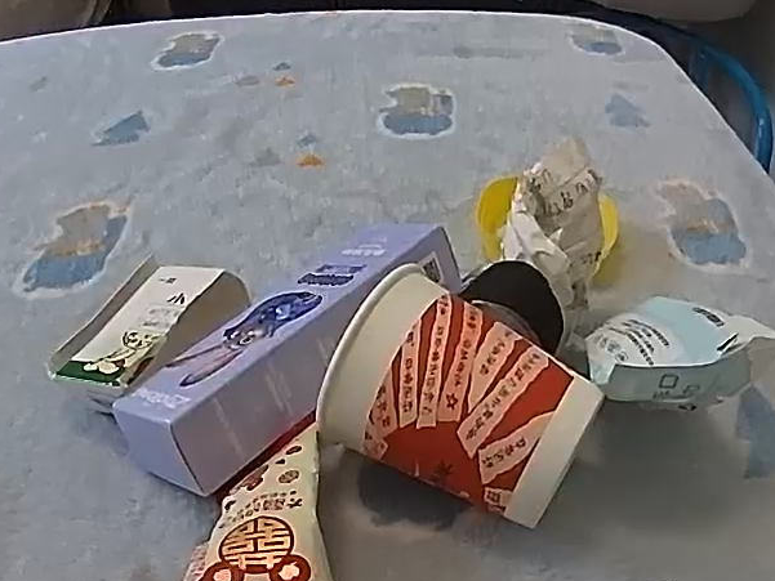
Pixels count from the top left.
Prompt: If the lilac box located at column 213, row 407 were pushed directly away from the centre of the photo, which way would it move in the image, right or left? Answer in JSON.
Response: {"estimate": "left"}

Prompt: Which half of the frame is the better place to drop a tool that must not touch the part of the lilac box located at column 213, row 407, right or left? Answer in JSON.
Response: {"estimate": "right"}

